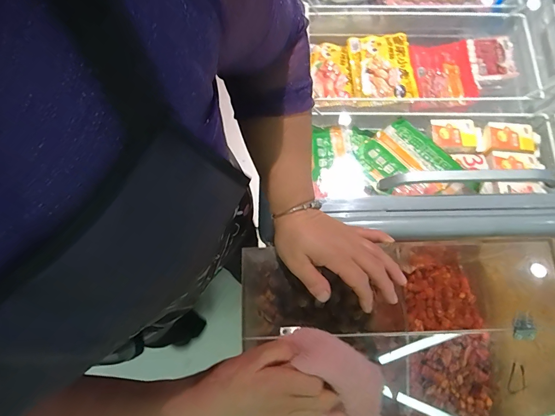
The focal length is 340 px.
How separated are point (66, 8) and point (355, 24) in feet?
3.26

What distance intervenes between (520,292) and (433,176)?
9.63 inches

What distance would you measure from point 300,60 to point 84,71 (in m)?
0.26

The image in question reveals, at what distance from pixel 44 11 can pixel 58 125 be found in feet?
0.16

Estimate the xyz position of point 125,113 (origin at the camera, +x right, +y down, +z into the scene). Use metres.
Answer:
(-0.077, -0.048, 0.176)

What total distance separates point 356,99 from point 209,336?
941mm

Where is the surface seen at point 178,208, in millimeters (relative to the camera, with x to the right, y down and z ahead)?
(-63, 1, 224)

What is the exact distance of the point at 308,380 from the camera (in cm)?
35.8

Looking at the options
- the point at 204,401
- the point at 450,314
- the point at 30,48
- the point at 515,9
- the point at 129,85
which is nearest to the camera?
the point at 30,48

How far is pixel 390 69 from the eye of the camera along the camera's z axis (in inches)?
36.03

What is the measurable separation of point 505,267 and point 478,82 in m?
0.59

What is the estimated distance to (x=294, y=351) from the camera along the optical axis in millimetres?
381

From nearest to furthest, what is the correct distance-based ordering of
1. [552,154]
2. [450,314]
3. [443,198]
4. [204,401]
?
1. [204,401]
2. [450,314]
3. [443,198]
4. [552,154]

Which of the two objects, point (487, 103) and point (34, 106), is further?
point (487, 103)

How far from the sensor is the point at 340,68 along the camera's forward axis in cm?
95.6

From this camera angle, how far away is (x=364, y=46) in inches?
37.09

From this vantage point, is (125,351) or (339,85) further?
(339,85)

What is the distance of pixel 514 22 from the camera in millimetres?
943

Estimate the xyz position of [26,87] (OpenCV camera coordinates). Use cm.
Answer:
(-10.9, -5.2, 15.3)

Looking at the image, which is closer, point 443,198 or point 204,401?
point 204,401

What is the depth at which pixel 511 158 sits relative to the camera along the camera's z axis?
0.81 metres

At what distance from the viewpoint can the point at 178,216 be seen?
22.6 centimetres

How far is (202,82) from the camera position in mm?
212
